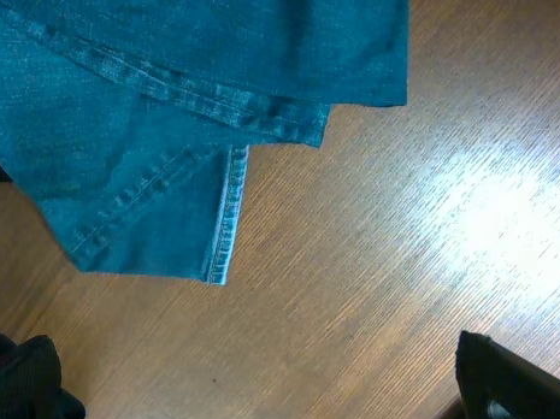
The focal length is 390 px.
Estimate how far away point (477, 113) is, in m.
0.280
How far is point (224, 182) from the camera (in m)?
0.282
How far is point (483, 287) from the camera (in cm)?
30.3
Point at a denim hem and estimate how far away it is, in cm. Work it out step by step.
Position in the image: (225, 234)
Edge pixels: (215, 283), (242, 147)
Apparent span = √((242 − 215)² + (283 − 147)²) = 139 px
True span ≈ 10.2 cm
Distance = focal length × true span ÷ apparent span = 390 × 10.2 ÷ 139 = 28.6 cm
